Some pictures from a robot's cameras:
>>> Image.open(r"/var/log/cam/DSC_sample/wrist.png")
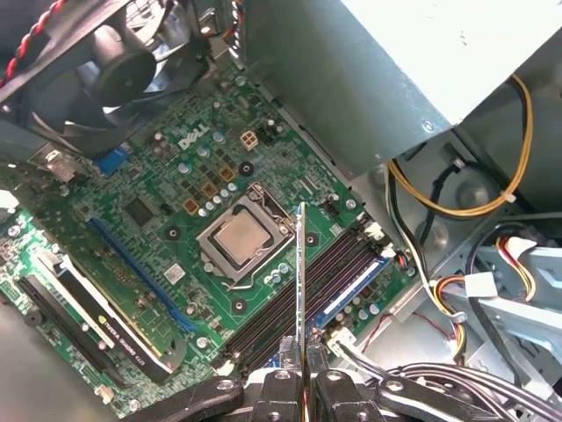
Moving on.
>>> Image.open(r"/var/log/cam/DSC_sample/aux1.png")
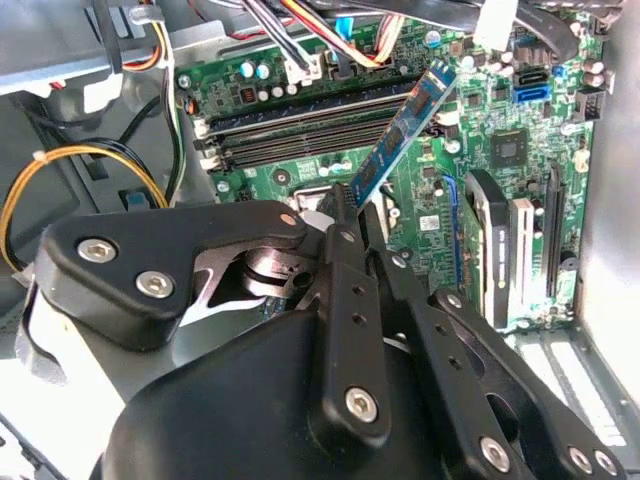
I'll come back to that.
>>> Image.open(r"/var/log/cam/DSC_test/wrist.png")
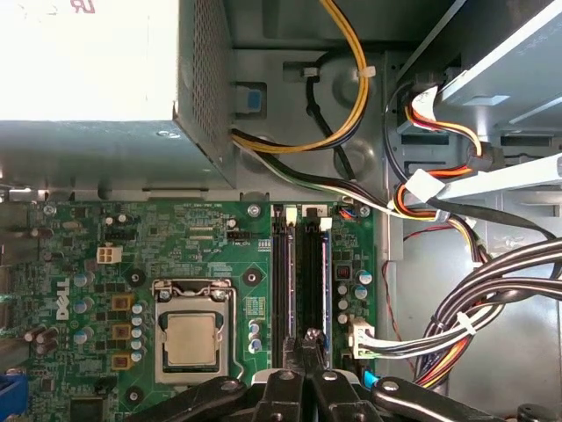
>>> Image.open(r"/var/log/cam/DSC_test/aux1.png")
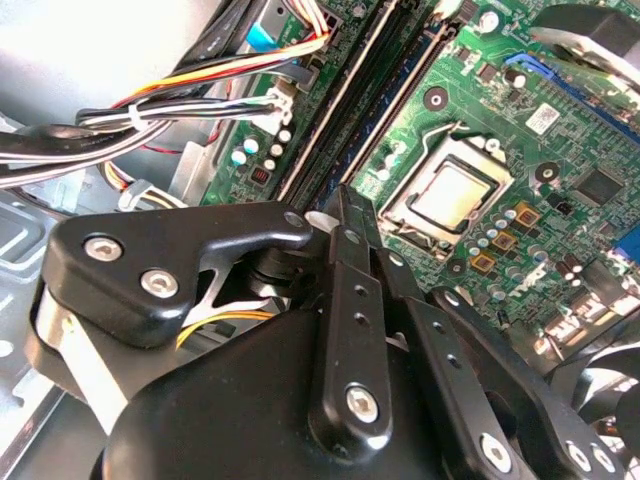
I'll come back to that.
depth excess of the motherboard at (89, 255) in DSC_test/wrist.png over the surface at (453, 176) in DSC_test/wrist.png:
4.8 cm
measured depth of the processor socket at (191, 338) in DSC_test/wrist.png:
21.8 cm
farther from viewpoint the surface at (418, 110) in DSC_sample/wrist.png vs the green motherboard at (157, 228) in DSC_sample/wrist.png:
the green motherboard at (157, 228) in DSC_sample/wrist.png
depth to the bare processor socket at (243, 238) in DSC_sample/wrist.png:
26.6 cm
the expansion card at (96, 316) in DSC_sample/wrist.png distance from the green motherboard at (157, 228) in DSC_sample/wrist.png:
8.9 cm
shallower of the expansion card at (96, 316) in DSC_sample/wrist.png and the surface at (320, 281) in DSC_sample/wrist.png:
the expansion card at (96, 316) in DSC_sample/wrist.png
